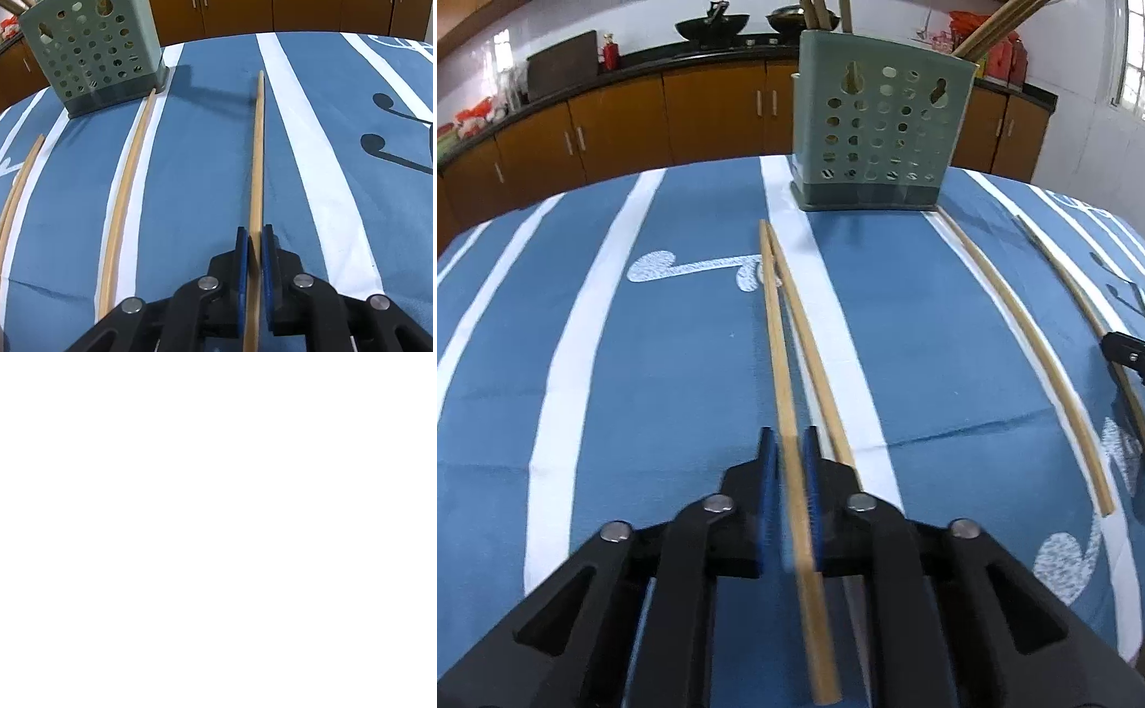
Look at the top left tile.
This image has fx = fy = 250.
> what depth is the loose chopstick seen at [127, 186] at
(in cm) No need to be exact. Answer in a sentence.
Looking through the camera, the loose chopstick seen at [127, 186] is about 17 centimetres away.
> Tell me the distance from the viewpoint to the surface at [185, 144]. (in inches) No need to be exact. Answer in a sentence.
The surface at [185, 144] has a depth from the camera of 7 inches.
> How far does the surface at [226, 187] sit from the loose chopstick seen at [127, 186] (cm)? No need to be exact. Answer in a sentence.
A string stretched from the loose chopstick seen at [127, 186] to the surface at [226, 187] would measure 7 centimetres.
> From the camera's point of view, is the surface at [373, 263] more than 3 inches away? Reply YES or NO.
YES.
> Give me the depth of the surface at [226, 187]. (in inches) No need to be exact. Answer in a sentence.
The distance between the lens and the surface at [226, 187] is 6 inches.
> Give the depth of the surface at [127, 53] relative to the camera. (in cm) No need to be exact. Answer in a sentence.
From the viewpoint of this photo, the surface at [127, 53] is 21 centimetres away.
